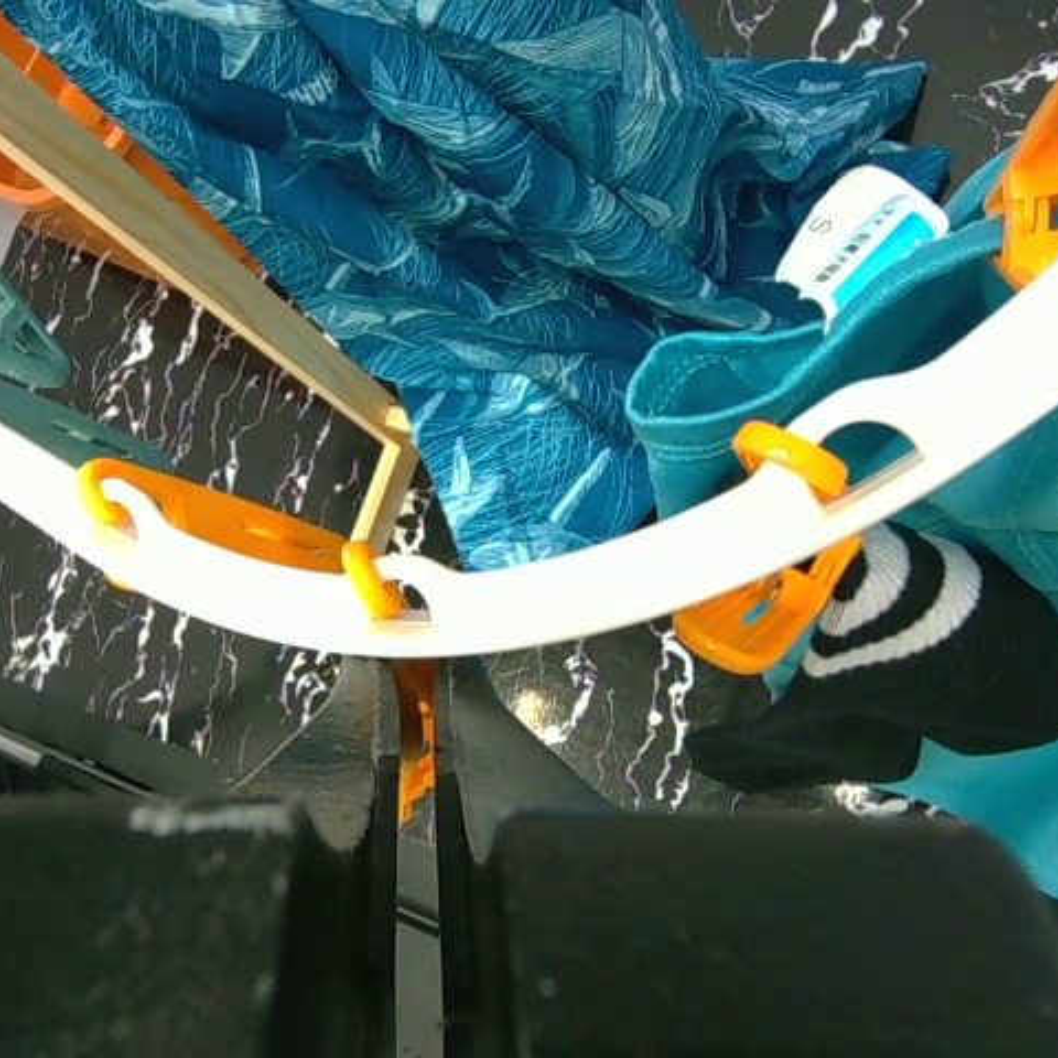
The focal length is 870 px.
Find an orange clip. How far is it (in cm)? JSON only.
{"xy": [415, 691], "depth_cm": 11.8}
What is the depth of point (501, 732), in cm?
9.8
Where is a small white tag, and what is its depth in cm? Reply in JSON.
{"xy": [862, 228], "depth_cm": 41.7}
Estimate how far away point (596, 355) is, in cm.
42.8
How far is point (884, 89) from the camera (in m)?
0.454
